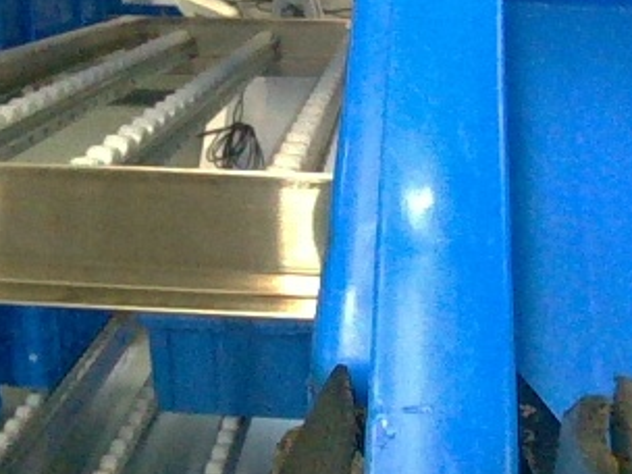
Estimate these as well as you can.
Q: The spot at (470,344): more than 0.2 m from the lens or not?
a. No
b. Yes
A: a
